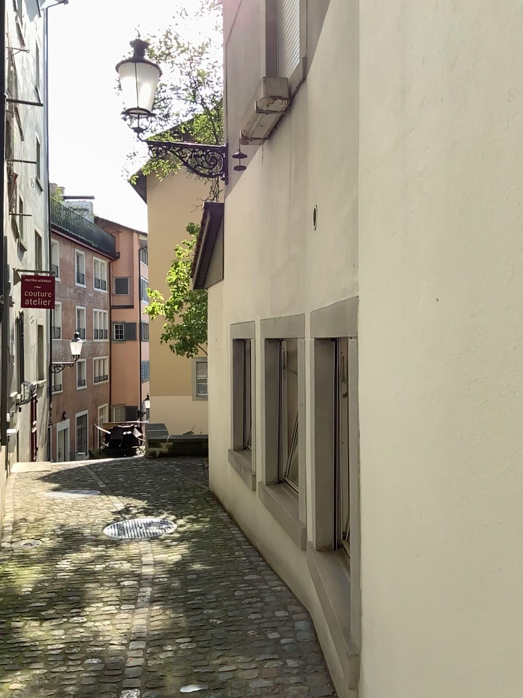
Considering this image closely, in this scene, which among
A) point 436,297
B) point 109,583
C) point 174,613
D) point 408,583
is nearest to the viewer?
point 436,297

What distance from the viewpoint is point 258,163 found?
15.6 feet

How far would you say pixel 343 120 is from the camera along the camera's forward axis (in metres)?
2.37

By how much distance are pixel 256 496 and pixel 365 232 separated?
329 centimetres

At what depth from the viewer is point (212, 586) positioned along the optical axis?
13.0 feet

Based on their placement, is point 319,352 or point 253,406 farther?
point 253,406

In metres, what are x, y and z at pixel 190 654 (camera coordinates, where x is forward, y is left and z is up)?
(2.98, 0.37, -1.57)

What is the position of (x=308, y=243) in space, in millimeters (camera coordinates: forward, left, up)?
(3326, -259, 596)

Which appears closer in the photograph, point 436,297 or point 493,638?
point 493,638

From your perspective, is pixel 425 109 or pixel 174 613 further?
pixel 174 613

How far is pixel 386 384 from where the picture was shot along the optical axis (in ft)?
5.72

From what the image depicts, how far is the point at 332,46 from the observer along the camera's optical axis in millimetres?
2648

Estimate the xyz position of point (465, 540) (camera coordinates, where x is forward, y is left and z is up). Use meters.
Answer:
(1.14, -0.40, -0.38)

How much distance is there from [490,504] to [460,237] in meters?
0.52

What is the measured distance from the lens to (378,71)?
180 centimetres

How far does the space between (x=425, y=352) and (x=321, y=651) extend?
2176 millimetres

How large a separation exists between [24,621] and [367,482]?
2.52m

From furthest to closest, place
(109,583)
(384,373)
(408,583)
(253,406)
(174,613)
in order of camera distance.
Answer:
(253,406)
(109,583)
(174,613)
(384,373)
(408,583)

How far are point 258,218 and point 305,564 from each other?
2713 mm

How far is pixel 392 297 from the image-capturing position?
1682mm

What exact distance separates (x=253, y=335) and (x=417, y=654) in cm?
359

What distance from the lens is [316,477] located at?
3.31 metres

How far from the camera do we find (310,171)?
3236 millimetres
